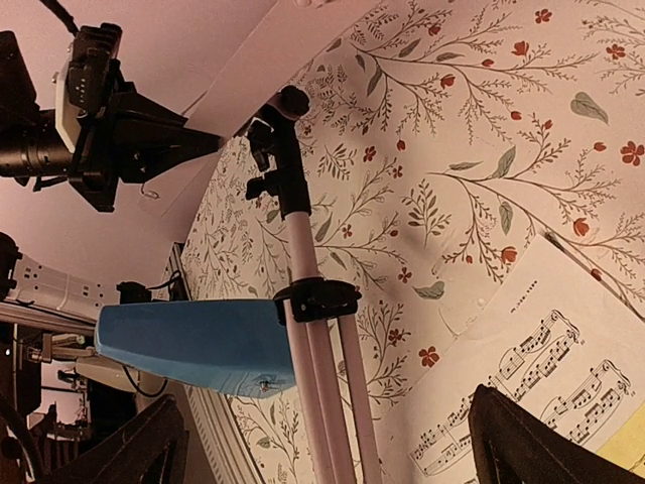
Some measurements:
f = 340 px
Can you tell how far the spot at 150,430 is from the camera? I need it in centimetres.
7
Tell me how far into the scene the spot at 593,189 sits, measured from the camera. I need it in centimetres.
17
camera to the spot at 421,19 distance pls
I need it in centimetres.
31
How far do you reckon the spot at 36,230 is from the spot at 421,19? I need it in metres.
0.81
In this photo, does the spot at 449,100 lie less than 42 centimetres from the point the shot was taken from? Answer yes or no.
yes
